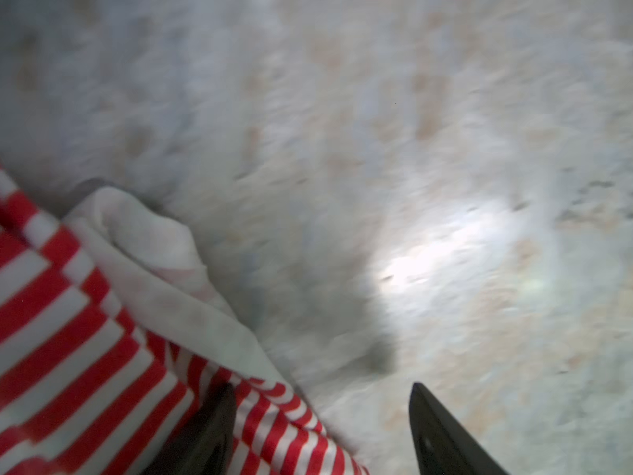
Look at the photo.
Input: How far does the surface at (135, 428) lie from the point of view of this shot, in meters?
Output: 0.063m.
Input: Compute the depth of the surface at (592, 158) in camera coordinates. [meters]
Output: 0.087m.
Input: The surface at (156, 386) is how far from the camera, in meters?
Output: 0.067m.
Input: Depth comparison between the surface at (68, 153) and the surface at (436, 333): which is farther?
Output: The surface at (436, 333).
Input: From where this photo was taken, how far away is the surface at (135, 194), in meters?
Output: 0.074m.
